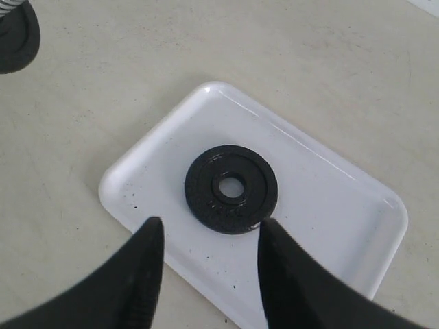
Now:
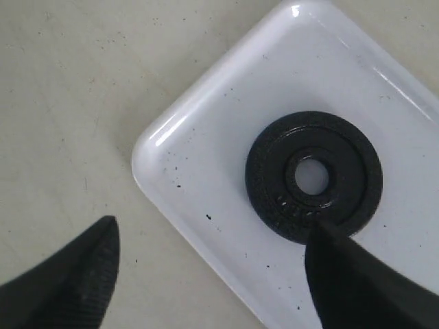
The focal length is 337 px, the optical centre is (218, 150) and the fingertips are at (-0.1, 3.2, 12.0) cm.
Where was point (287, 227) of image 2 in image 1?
[217, 222]
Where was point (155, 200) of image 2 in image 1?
[119, 218]
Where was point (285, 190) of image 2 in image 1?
[213, 196]
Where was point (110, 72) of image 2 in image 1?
[81, 136]
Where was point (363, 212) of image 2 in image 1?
[268, 204]
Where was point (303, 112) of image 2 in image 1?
[220, 146]
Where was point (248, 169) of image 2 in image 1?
[186, 188]
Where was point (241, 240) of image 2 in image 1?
[186, 241]
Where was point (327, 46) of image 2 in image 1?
[232, 109]
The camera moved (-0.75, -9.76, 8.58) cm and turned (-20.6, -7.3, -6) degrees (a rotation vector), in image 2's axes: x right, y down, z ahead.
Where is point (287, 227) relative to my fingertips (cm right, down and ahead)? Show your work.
Match in image 1: (217, 222)
Lens distortion: small
Without the rotation = (217, 222) rotated by (20.6, 7.3, 6) degrees = (259, 101)
Disparity in y = 101 - 227 = -126 px
Pixels from centre = 101 - 150 = -49 px
Depth = (focal length × move down - pixels from centre × move ahead) / disparity = (337 × (-9.76) - (-49) × 8.58) / (-126) = (-3289.12 - (-420.42)) / (-126) = -2868.7 / (-126) = 22.8 cm
Right of the camera = (x - centre x) × depth / focal length = (287 - 218) × 22.8 / 337 = 4.7 cm
Down from the camera = (y - centre y) × depth / focal length = (227 - 150) × 22.8 / 337 = 5.2 cm
Offset = (right, down, depth) - fingertips = (4.7, 5.2, 22.8) - (-0.1, 3.2, 12.0) = (4.8, 2.0, 10.8) cm
Is that point where the fingertips would close? no
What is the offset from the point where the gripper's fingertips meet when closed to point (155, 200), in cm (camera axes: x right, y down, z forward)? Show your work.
Match in image 1: (119, 218)
Lens distortion: small
Without the rotation = (119, 218) rotated by (20.6, 7.3, 6) degrees = (165, 87)
Disparity in y = 87 - 200 = -113 px
Pixels from centre = 87 - 150 = -63 px
Depth = (focal length × move down - pixels from centre × move ahead) / disparity = (337 × (-9.76) - (-63) × 8.58) / (-113) = (-3289.12 - (-540.54)) / (-113) = -2748.58 / (-113) = 24.3 cm
Right of the camera = (x - centre x) × depth / focal length = (155 - 218) × 24.3 / 337 = -4.5 cm
Down from the camera = (y - centre y) × depth / focal length = (200 - 150) × 24.3 / 337 = 3.6 cm
Offset = (right, down, depth) - fingertips = (-4.5, 3.6, 24.3) - (-0.1, 3.2, 12.0) = (-4.4, 0.4, 12.3) cm
Is that point where the fingertips would close? no
